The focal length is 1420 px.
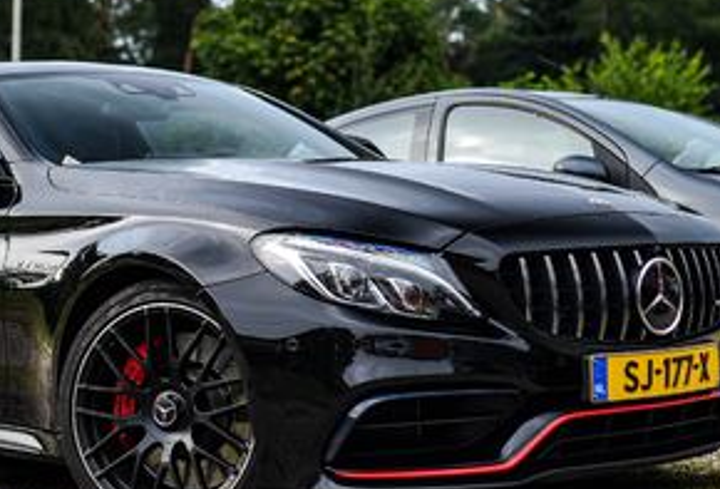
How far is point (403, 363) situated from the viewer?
3811 millimetres

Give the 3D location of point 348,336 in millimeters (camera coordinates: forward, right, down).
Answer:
(3802, -31, 245)

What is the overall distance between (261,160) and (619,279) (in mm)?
1255

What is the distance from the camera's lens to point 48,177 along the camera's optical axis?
458 centimetres

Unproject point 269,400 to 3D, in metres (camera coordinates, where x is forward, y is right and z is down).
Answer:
(3.84, -0.25, 0.42)

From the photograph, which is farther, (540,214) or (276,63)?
(276,63)

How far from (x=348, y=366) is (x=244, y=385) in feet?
1.07

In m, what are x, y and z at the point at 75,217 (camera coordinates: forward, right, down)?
(4.40, -0.89, -0.09)

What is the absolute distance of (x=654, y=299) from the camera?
4.28m

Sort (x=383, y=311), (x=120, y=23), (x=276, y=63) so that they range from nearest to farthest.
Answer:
(x=383, y=311) < (x=276, y=63) < (x=120, y=23)

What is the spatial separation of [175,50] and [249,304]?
60.3m

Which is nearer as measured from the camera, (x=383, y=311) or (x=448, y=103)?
(x=383, y=311)

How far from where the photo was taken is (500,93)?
7.83 metres

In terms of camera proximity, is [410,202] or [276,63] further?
[276,63]

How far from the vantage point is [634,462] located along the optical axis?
4176 millimetres

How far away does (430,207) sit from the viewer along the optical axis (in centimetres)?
410

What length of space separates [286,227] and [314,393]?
492 millimetres

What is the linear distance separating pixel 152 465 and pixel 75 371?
1.28ft

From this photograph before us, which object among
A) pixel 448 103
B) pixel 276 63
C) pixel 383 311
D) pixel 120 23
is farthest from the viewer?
pixel 120 23

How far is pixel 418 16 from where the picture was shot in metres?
43.5

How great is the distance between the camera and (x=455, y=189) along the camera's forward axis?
429 cm

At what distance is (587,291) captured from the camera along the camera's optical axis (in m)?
4.12

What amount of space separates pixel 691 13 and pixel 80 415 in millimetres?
66821
